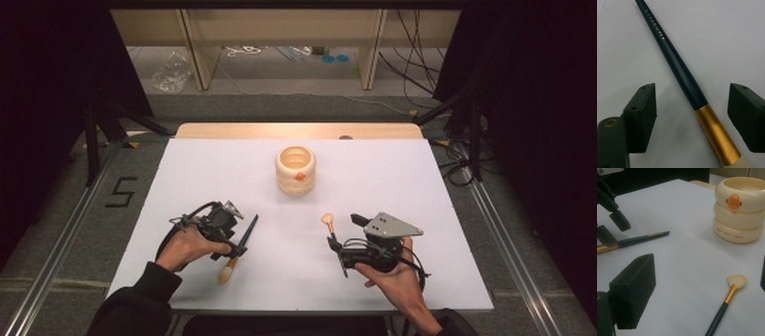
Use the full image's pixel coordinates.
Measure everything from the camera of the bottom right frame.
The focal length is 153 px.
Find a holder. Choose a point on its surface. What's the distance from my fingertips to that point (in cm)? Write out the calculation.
Where the fingertips would meet: at (706, 260), depth ≈ 11.2 cm
Holder: at (744, 210), depth ≈ 24.5 cm
Ahead = object depth - fingertip depth = 24.5 - 11.2 = 13.3 cm
Right of the fingertips ≈ 7.2 cm
Down from the fingertips ≈ -7.4 cm
Straight-line distance = √(ahead² + right² + down²) = √(13.3² + 7.2² + (-7.4)²) = 16.8 cm
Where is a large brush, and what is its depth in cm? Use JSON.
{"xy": [619, 244], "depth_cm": 28.5}
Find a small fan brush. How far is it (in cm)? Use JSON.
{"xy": [728, 299], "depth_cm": 19.5}
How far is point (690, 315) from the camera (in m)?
0.19
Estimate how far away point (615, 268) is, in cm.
24.9
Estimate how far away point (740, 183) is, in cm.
30.0
